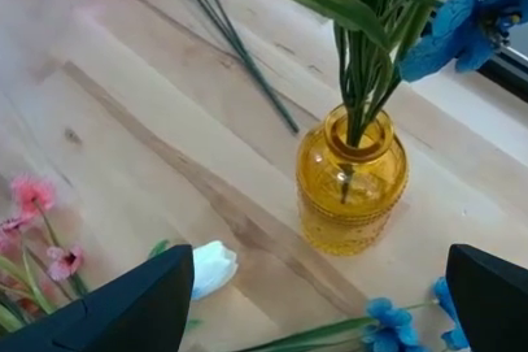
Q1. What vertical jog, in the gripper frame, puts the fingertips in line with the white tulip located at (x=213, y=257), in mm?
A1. Down 83 millimetres.

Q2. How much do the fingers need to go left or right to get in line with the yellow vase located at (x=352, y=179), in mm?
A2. Right 18 millimetres.

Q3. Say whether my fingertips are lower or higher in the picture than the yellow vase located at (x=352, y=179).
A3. Lower.

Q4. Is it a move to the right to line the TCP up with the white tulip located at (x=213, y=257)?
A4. No.

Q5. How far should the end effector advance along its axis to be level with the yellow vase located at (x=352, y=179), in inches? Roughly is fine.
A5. Roughly 5 inches.

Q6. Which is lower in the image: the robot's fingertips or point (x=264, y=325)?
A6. Point (x=264, y=325).

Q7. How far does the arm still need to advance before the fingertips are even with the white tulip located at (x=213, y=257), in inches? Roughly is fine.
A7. Roughly 6 inches.

